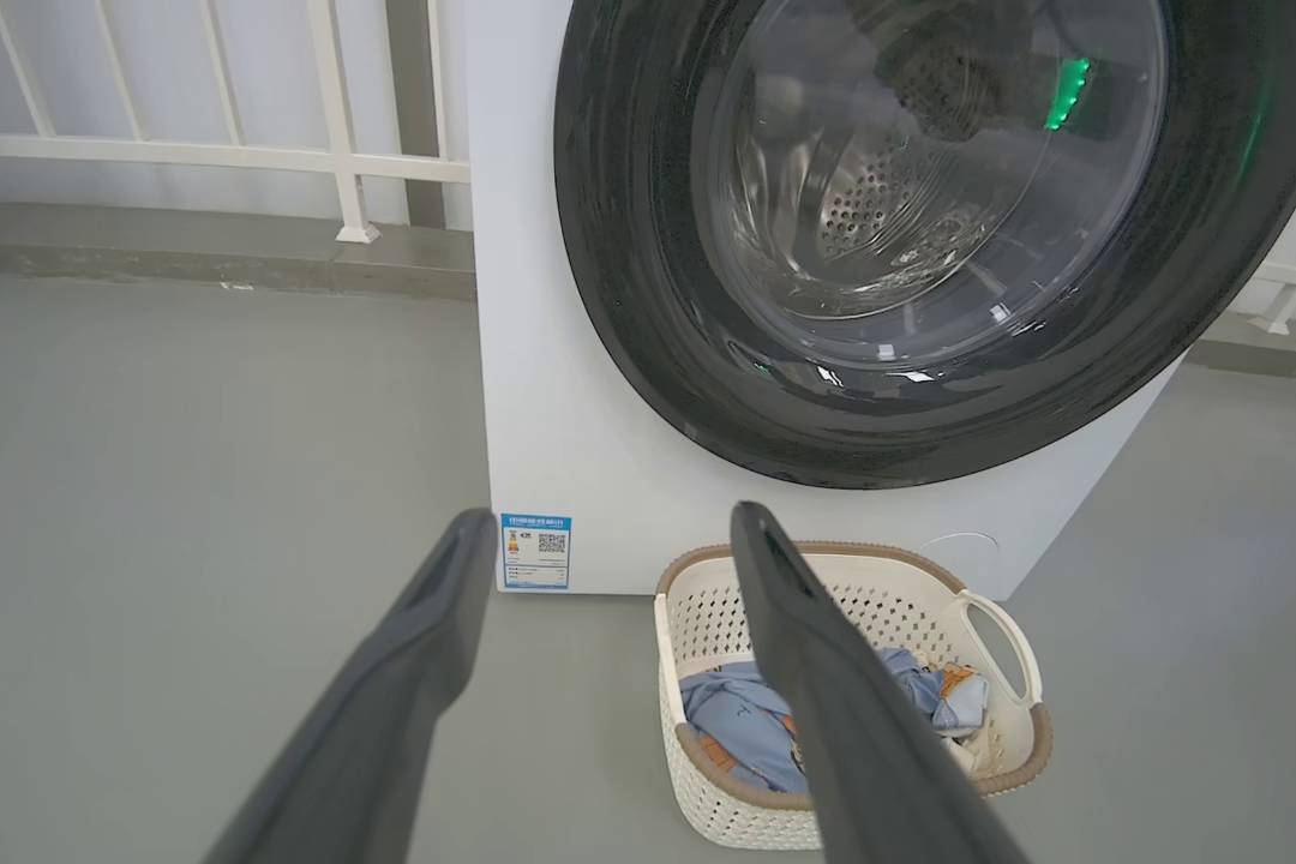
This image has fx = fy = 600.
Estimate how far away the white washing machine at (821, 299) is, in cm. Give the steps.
Physical span ≈ 51.7 cm
Opposite edges: (479, 299), (1229, 299)
Span in the image = 1229 − 479 = 750 px
Depth = focal length × physical span / span in the image = 600 × 51.7 / 750 = 41.4 cm
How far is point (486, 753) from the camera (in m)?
0.490
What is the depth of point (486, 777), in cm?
47.5
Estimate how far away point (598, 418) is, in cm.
47.4
